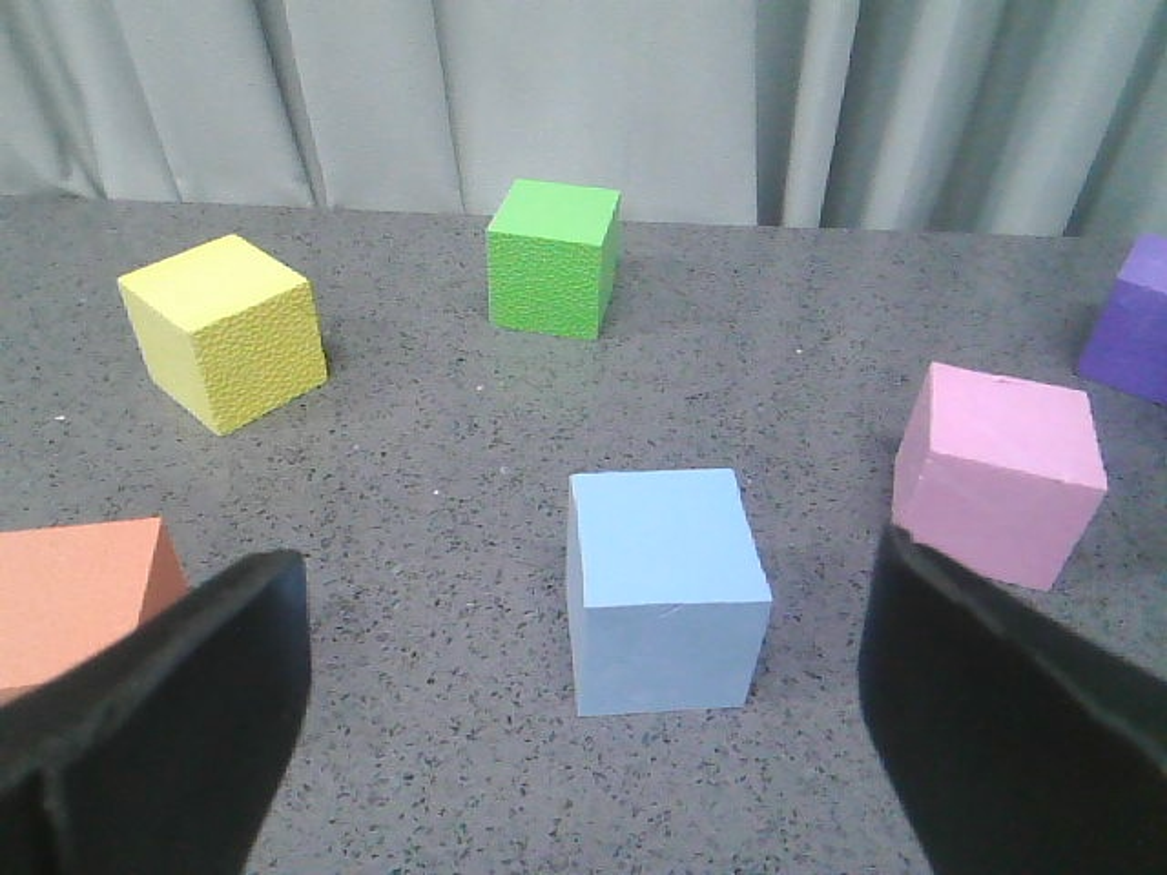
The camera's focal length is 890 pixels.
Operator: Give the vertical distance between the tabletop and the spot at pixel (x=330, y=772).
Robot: It's 0.000 metres up.
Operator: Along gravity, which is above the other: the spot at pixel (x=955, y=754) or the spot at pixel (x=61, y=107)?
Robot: The spot at pixel (x=955, y=754) is higher.
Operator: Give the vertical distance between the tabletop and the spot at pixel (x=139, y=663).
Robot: Its height is 0.221 metres.
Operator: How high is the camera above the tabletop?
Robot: It's 0.286 metres up.
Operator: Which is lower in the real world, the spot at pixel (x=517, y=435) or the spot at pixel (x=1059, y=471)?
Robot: The spot at pixel (x=517, y=435) is lower.
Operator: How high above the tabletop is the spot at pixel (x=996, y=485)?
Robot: Its height is 0.051 metres.
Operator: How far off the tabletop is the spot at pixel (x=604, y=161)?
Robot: Its height is 0.037 metres.
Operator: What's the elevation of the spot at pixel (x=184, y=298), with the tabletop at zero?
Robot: It's 0.061 metres up.
